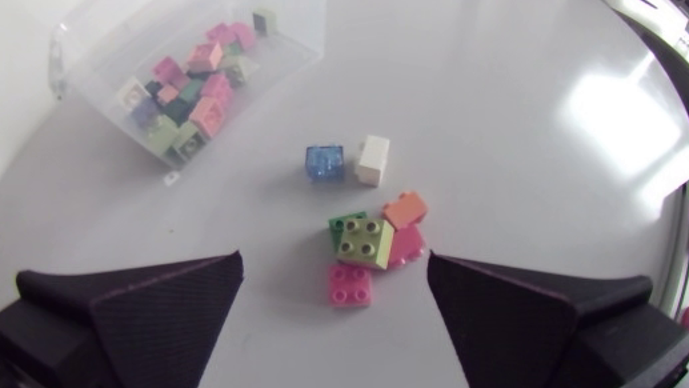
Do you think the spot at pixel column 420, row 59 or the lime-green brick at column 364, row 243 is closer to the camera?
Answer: Should be the lime-green brick at column 364, row 243.
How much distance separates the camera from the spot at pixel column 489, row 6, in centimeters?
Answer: 40.0 centimeters.
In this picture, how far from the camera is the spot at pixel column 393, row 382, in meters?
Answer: The camera is 0.204 meters from the spot at pixel column 393, row 382.
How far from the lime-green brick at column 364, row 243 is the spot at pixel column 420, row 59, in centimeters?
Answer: 25.6 centimeters or so.
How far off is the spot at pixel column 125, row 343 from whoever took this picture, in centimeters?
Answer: The spot at pixel column 125, row 343 sits about 4.3 centimeters away.
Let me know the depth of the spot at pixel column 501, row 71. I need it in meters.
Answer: Looks like 0.330 meters.
